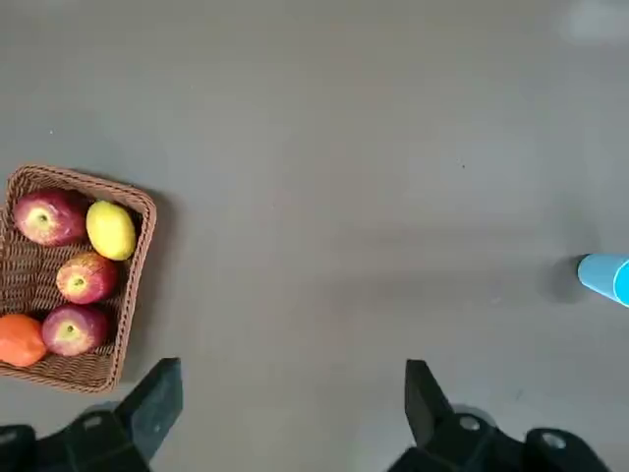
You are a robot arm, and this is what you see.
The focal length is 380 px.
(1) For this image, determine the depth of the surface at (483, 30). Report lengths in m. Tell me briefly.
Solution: Looking through the camera, the surface at (483, 30) is about 0.583 m away.
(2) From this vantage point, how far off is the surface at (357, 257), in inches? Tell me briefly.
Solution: The surface at (357, 257) lies at roughly 23.8 in from the camera.
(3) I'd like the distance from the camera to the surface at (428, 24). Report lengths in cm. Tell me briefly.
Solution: In camera coordinates, the surface at (428, 24) has a depth of 57.7 cm.
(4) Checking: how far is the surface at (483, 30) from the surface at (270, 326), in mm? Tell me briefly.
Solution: Between the surface at (483, 30) and the surface at (270, 326), the distance is 567 mm.
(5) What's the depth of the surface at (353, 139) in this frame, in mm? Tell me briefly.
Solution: The depth of the surface at (353, 139) is 586 mm.
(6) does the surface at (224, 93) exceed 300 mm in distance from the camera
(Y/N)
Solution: Y.
